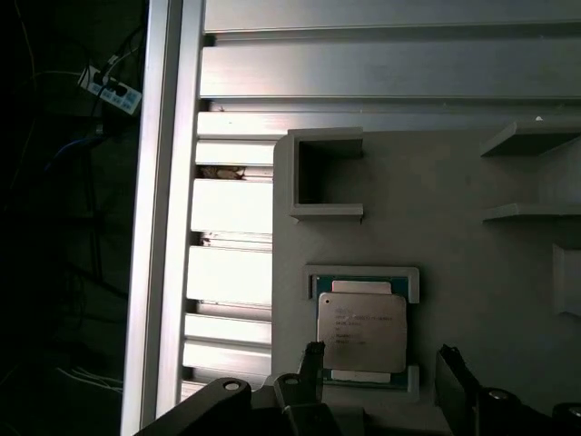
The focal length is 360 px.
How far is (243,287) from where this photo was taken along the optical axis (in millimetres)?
206

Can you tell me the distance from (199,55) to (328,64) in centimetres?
7.8

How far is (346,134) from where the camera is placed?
0.154 meters

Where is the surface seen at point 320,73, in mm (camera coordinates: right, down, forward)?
(18, -86, 203)

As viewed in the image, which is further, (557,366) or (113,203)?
(113,203)

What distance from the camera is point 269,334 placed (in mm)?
201

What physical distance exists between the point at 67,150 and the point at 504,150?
4.127 ft

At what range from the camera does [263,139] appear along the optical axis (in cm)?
20.9

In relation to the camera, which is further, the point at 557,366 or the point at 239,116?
the point at 239,116

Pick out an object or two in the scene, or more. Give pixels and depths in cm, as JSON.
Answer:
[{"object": "cpu", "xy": [362, 331], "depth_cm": 16.9}]

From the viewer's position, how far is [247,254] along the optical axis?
207 mm

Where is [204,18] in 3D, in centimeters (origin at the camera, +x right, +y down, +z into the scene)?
(-5.1, -12.5, 21.6)

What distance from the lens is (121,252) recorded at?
1.064 metres

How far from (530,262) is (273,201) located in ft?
0.427

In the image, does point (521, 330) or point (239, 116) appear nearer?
point (521, 330)

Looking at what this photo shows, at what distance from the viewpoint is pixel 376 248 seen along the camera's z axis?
184mm

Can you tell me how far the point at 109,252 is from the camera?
1074mm

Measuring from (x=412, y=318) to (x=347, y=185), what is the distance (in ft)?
0.245
